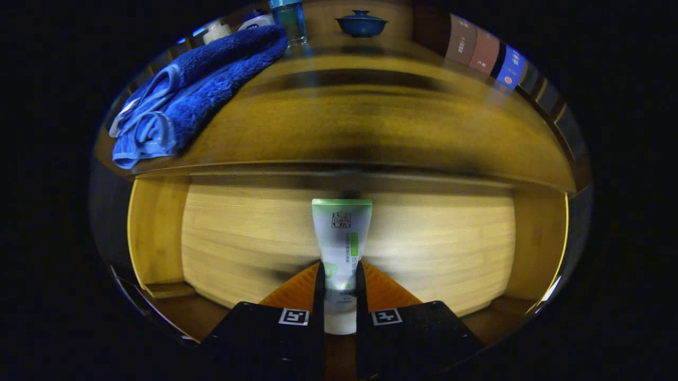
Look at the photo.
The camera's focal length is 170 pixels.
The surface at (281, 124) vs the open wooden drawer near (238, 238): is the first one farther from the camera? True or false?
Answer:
false
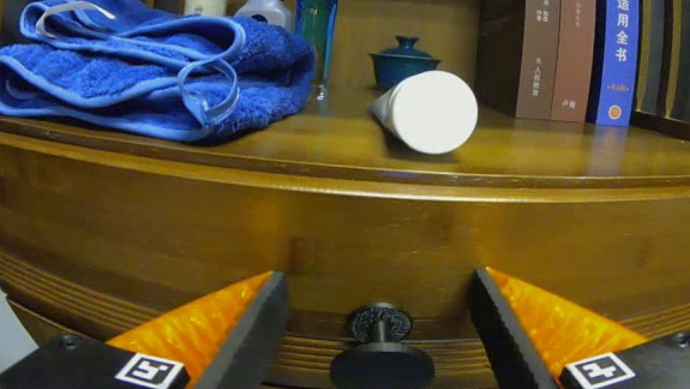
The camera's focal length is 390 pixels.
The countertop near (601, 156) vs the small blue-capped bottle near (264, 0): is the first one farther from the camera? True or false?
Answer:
false
